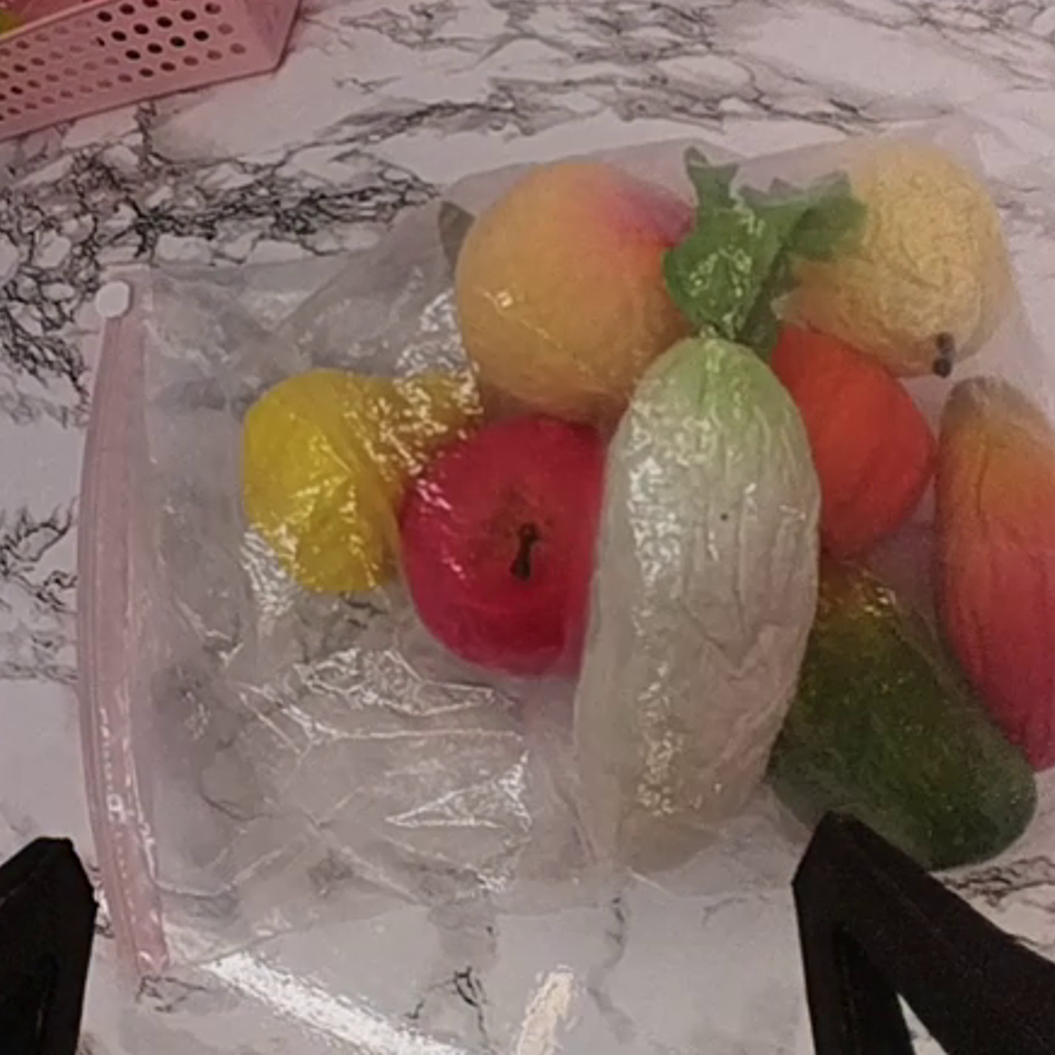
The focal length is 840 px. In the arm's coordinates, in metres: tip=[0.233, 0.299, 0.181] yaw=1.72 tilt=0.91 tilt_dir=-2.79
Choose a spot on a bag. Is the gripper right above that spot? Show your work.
Bag: pixel (451, 620)
Going straight down, the gripper lands at: (570, 841)
Error right in the image ≈ -0.025 m
Error up in the image ≈ 0.062 m
Image right, in the arm's axes = (cos(yaw), sin(yaw)) = (cos(1.72), sin(1.72)) = (-0.149, 0.989)
Image up, in the arm's axes = (-sin(yaw), cos(yaw)) = (-0.989, -0.149)
Move = error right * image right + error up * image up = -0.025 * (-0.149, 0.989) + 0.062 * (-0.989, -0.149) = (-0.058, -0.034) m
Goal = tip + move = (0.233, 0.299) + (-0.058, -0.034) = (0.175, 0.265) m
Length of the move = sqrt((-0.058)^2 + (-0.034)^2) = 0.067 m
Lined up (within 0.02 m)? 0.067 >= 0.02, so no
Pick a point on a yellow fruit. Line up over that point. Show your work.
Yellow fruit: pixel (918, 293)
Going straight down, the gripper lands at: (570, 841)
Error right in the image ≈ 0.107 m
Error up in the image ≈ 0.122 m
Image right, in the arm's axes = (cos(yaw), sin(yaw)) = (cos(1.72), sin(1.72)) = (-0.149, 0.989)
Image up, in the arm's axes = (-sin(yaw), cos(yaw)) = (-0.989, -0.149)
Move = error right * image right + error up * image up = 0.107 * (-0.149, 0.989) + 0.122 * (-0.989, -0.149) = (-0.137, 0.088) m
Goal = tip + move = (0.233, 0.299) + (-0.137, 0.088) = (0.096, 0.387) m
Length of the move = sqrt((-0.137)^2 + 0.088^2) = 0.163 m
Lined up to begin with (within 0.02 m)? 0.163 >= 0.02, so no
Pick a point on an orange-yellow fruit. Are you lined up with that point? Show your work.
Orange-yellow fruit: pixel (569, 310)
Going straight down, the gripper lands at: (570, 841)
Error right in the image ≈ 0.017 m
Error up in the image ≈ 0.126 m
Image right, in the arm's axes = (cos(yaw), sin(yaw)) = (cos(1.72), sin(1.72)) = (-0.149, 0.989)
Image up, in the arm's axes = (-sin(yaw), cos(yaw)) = (-0.989, -0.149)
Move = error right * image right + error up * image up = 0.017 * (-0.149, 0.989) + 0.126 * (-0.989, -0.149) = (-0.127, -0.002) m
Goal = tip + move = (0.233, 0.299) + (-0.127, -0.002) = (0.106, 0.297) m
Length of the move = sqrt((-0.127)^2 + (-0.002)^2) = 0.127 m
Lined up (within 0.02 m)? 0.127 >= 0.02, so no
